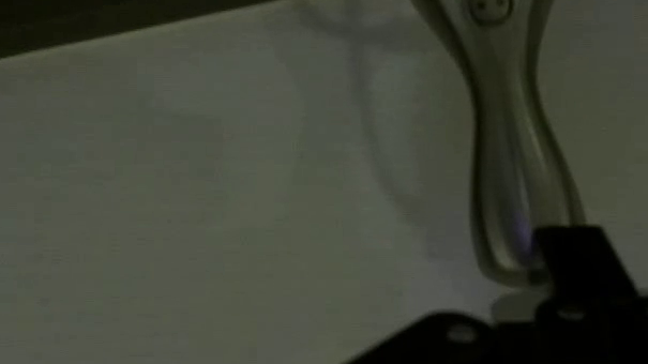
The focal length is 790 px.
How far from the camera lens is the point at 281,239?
337mm

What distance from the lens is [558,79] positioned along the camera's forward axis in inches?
12.38

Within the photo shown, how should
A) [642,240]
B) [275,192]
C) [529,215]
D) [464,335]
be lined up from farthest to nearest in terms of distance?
[275,192] > [642,240] > [529,215] > [464,335]

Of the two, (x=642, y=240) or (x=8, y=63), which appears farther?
(x=8, y=63)

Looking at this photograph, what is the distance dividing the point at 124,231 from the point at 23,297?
0.053 m

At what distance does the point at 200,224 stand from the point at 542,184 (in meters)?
0.197

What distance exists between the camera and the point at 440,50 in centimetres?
32.5

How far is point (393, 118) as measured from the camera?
32.9cm

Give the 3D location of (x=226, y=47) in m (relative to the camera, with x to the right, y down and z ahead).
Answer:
(-0.040, -0.057, 0.345)

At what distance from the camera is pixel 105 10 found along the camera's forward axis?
347mm

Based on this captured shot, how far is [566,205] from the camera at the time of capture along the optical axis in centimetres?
17.4

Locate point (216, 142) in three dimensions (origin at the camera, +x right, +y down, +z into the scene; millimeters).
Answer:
(-44, -16, 344)

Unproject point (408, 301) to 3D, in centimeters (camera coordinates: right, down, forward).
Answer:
(3.6, 5.0, 32.6)

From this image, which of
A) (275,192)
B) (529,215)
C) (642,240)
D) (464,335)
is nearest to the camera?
(464,335)

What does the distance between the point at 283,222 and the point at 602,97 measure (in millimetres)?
143

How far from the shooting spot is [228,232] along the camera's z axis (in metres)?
0.342

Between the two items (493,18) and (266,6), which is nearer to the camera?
(493,18)

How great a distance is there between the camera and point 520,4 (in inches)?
7.62

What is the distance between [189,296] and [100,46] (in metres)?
0.114

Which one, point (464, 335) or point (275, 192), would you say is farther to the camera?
point (275, 192)

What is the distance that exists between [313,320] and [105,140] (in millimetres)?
118

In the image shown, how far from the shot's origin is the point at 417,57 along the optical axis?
12.88 inches

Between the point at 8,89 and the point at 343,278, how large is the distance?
0.168m
